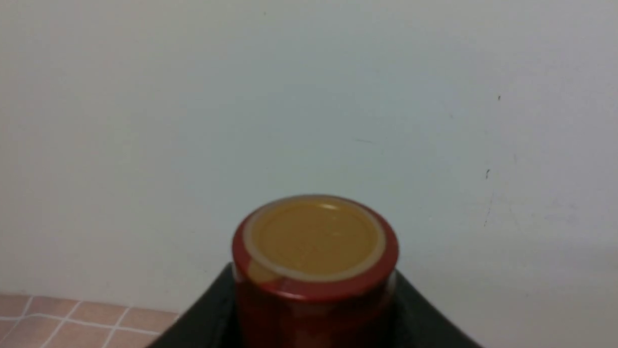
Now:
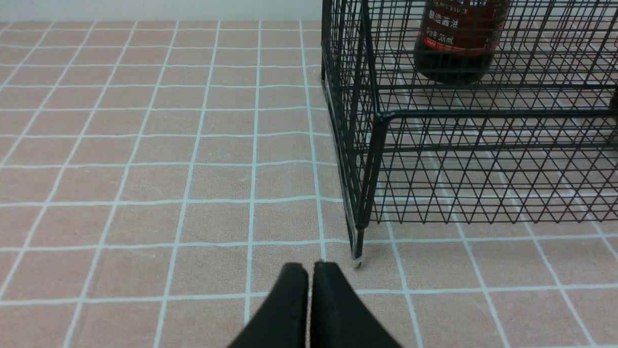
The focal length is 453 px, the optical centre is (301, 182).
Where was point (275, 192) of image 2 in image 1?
out of view
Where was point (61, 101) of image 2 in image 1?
out of view
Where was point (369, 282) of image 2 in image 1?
out of view
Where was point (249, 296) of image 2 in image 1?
out of view
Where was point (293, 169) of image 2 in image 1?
out of view
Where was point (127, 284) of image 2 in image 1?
out of view
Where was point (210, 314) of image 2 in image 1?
out of view
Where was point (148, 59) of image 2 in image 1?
out of view
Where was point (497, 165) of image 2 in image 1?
out of view
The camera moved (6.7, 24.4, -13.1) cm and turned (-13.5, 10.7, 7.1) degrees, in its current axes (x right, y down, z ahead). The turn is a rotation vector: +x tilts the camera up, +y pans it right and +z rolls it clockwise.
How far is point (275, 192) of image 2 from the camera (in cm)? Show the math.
In image 1: out of view, so can't triangulate
Estimated depth ≈ 34.5 cm
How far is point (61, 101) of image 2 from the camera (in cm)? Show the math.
In image 1: out of view, so can't triangulate
Estimated depth ≈ 42.2 cm
